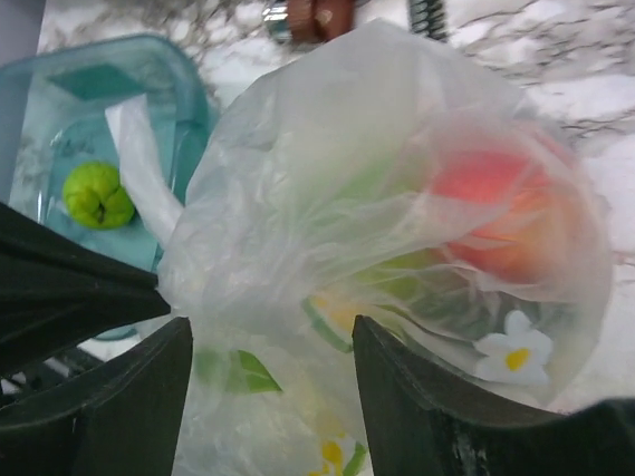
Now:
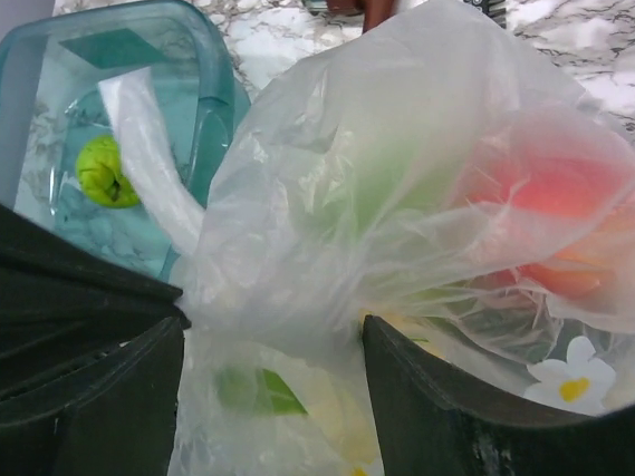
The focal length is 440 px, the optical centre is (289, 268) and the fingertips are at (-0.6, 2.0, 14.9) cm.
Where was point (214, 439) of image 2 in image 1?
[193, 411]
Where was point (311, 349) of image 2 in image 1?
[266, 325]
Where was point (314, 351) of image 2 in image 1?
[269, 328]
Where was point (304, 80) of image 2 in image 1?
[260, 95]
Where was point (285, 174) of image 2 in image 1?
[240, 171]
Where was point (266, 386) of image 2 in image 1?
[241, 365]
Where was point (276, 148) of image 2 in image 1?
[234, 150]
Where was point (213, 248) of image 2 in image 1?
[184, 237]
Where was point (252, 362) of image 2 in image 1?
[229, 343]
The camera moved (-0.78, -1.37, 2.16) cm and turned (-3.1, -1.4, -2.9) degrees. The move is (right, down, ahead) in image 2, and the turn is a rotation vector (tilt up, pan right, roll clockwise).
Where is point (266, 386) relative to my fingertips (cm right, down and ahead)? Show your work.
In image 1: (241, 365)
Lens distortion: small
With the camera's turn undone = (241, 365) rotated by (3.1, 1.4, 2.9) degrees = (248, 338)
Parallax in y = 338 - 386 = -48 px
Pixels from centre = 338 - 268 = 70 px
Depth = (focal length * move down - pixels from centre * move ahead) / parallax = (440 * (-1.37) - 70 * 2.16) / (-48) = (-602.8 - 151.2) / (-48) = -754 / (-48) = 15.7 cm
Right of the camera = (x - centre x) * depth / focal length = (266 - 289) * 15.7 / 440 = -0.8 cm
Down from the camera = (y - centre y) * depth / focal length = (386 - 268) * 15.7 / 440 = 4.2 cm
From the fingertips = (right, down, depth) - fingertips = (-0.8, 4.2, 15.7) - (-0.6, 2.0, 14.9) = (-0.2, 2.2, 0.8) cm
Between the fingers? no
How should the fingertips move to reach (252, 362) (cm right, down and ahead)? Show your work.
In image 1: (229, 343)
Lens distortion: small
With the camera's turn undone = (229, 343) rotated by (3.1, 1.4, 2.9) degrees = (237, 316)
Parallax in y = 316 - 362 = -46 px
Pixels from centre = 316 - 268 = 48 px
Depth = (focal length * move down - pixels from centre * move ahead) / parallax = (440 * (-1.37) - 48 * 2.16) / (-46) = (-602.8 - 103.68) / (-46) = -706.48 / (-46) = 15.4 cm
Right of the camera = (x - centre x) * depth / focal length = (252 - 289) * 15.4 / 440 = -1.3 cm
Down from the camera = (y - centre y) * depth / focal length = (362 - 268) * 15.4 / 440 = 3.3 cm
From the fingertips = (right, down, depth) - fingertips = (-1.3, 3.3, 15.4) - (-0.6, 2.0, 14.9) = (-0.7, 1.3, 0.5) cm
Between the fingers? maybe
